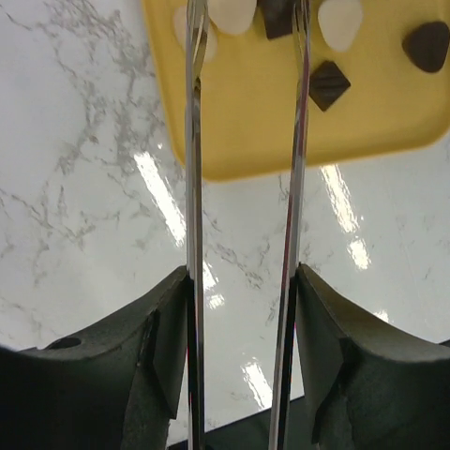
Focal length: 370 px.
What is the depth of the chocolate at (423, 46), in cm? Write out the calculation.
Physical size ≈ 3.1 cm
Opposite edges: (403, 46), (448, 46)
Size in the image = 448 - 403 = 45 px
Depth = focal length · physical size / size in the image = 370 · 3.1 / 45 = 25.5 cm
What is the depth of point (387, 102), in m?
0.282
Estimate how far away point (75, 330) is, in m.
0.324
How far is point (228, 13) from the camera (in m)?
0.242
